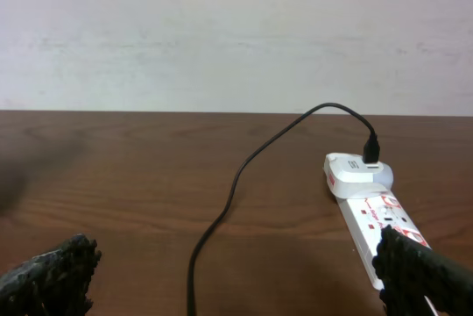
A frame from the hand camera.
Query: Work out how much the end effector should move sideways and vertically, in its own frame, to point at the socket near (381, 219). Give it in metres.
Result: Move 0.162 metres right and 0.114 metres down.
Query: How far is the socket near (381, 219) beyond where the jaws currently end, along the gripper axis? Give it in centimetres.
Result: 17.6 centimetres forward.
